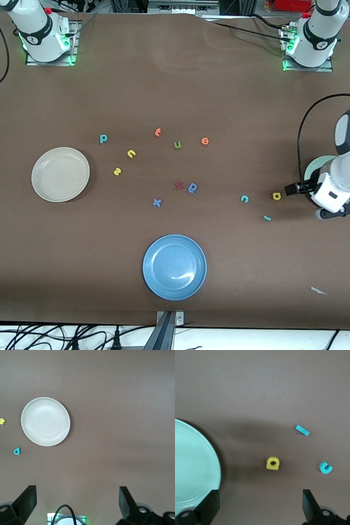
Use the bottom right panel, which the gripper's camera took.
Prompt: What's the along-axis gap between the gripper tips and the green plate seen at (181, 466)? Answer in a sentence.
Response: The forward offset of the green plate seen at (181, 466) from the gripper's fingertips along the gripper's axis is 0.102 m.

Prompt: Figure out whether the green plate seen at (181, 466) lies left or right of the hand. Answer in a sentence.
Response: To grasp the green plate seen at (181, 466), the jaws have to slide left.

